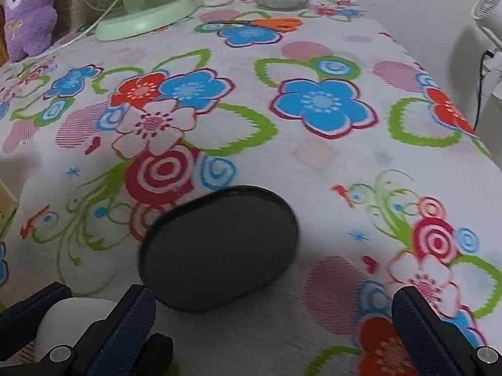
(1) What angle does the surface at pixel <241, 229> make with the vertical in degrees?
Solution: roughly 86°
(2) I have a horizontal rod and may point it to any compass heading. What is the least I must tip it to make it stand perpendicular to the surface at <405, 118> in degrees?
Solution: roughly 90°
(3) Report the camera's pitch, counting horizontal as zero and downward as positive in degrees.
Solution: roughly 48°
